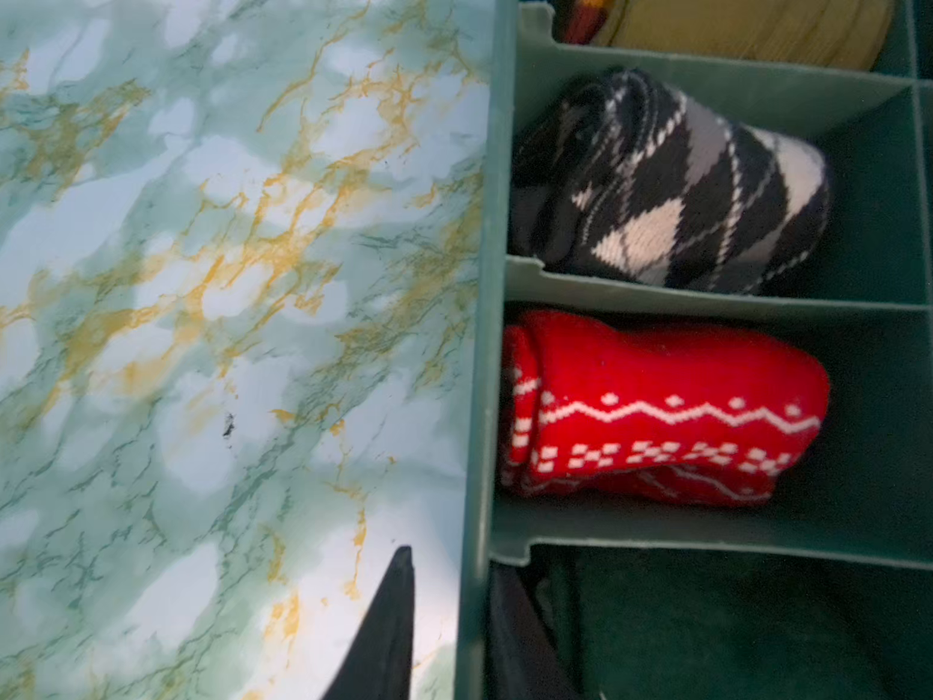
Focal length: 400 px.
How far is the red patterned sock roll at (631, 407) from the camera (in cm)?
10.8
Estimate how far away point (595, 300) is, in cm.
11.0
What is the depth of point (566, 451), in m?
0.10
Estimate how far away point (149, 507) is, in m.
0.16
